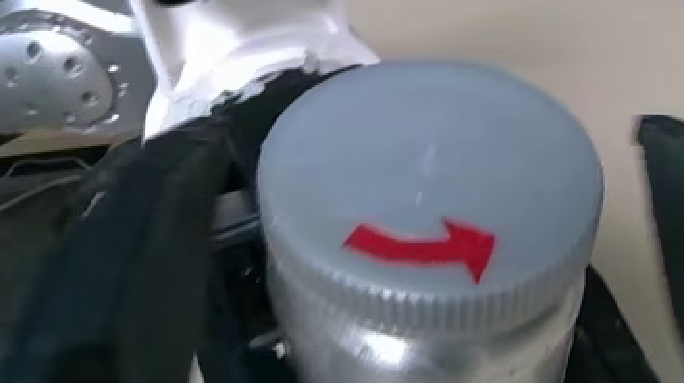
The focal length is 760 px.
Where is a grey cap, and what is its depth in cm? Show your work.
Pixel: (432, 187)
Opposite edges: (259, 197), (602, 197)
Size in pixels = 602 - 259 = 343 px
Real size ≈ 5.1 cm
Distance = focal length × real size / size in pixels = 760 × 5.1 / 343 = 11.3 cm
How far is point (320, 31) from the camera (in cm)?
18.9
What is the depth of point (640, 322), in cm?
27.7
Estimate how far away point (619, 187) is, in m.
0.330
